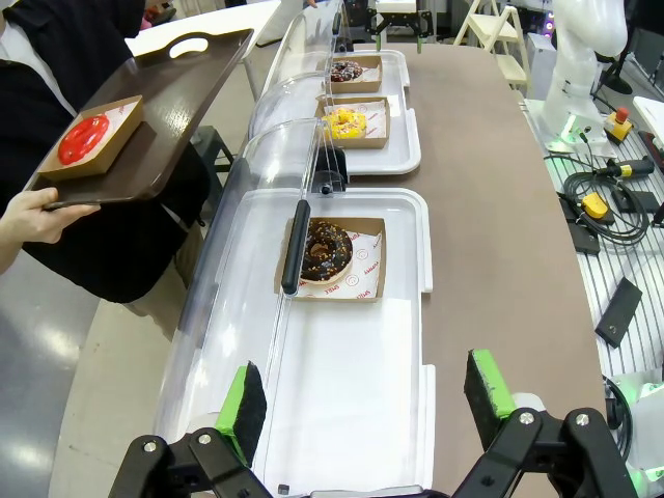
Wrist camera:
Point [128, 111] nearer to the lens than point [59, 427]?
=> Yep.
Point [14, 300] or point [413, 84]: which one is nearer the camera?
=> Point [413, 84].
Give the depth of point [302, 118] relative to the camera.
=> 46.8 cm.
So how far is point [302, 118] from point [128, 111]?
=> 22.2 cm.
Depth estimate for point [359, 307], please.
=> 48.5 cm.
Along the viewing direction, how far away is point [572, 341]?
=> 42.9 cm.
